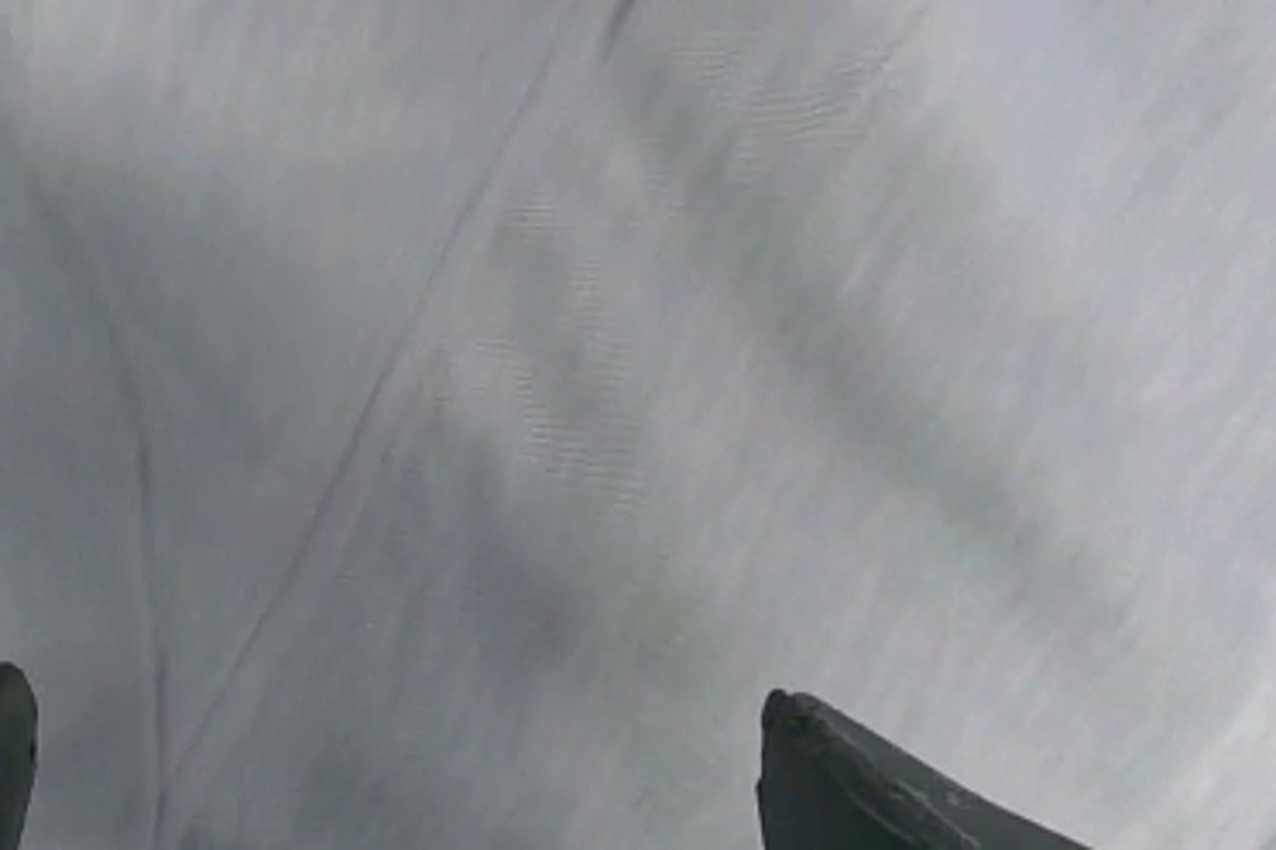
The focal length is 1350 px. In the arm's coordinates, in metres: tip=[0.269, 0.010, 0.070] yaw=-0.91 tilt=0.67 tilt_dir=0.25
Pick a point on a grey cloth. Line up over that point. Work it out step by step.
Grey cloth: at (437, 262)
Going straight down, the gripper lands at: (290, 567)
Error right in the picture ~ 0.021 m
Error up in the picture ~ 0.046 m
Picture right, in the arm's axes = (cos(yaw), sin(yaw)) = (cos(-0.91), sin(-0.91)) = (0.614, -0.790)
Picture up, in the arm's axes = (-sin(yaw), cos(yaw)) = (0.790, 0.614)
Move = error right * picture right + error up * picture up = 0.021 * (0.614, -0.790) + 0.046 * (0.790, 0.614) = (0.049, 0.012) m
New position = tip + move = (0.269, 0.010) + (0.049, 0.012) = (0.318, 0.022) m
Distance to move = sqrt(0.049**2 + 0.012**2) = 0.050 m
Lined up before moving (within 0.02 m)? 0.050 >= 0.02, so no
